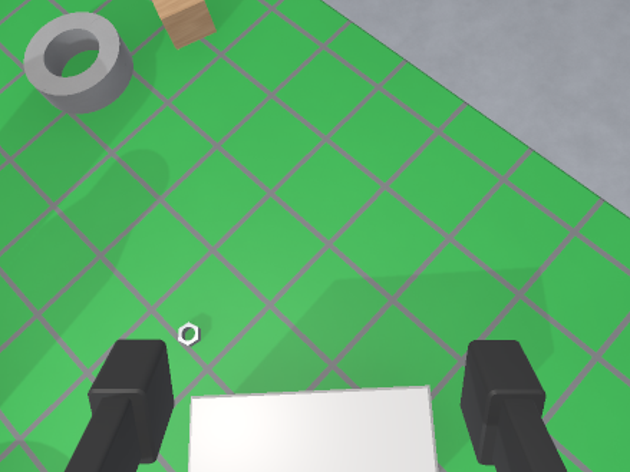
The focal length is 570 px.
How far into the scene is the block at (315, 441), counting from the camera? About 20.6 cm from the camera.
What's the range from the camera to the nut at (184, 330)? Around 27.4 cm.
How far does the camera sit from the surface at (370, 119)? It's about 30.5 cm away.
What distance is there between the nut at (184, 330) and the block at (315, 441)? Estimated: 9.7 cm.
Next, the distance between the surface at (312, 203) and the surface at (106, 137). My estimate is 12.3 cm.
What's the spatial distance between the surface at (409, 246) and the surface at (36, 198)? roughly 20.1 cm
What's the camera's distance to the surface at (312, 203)? 29.2 cm from the camera.
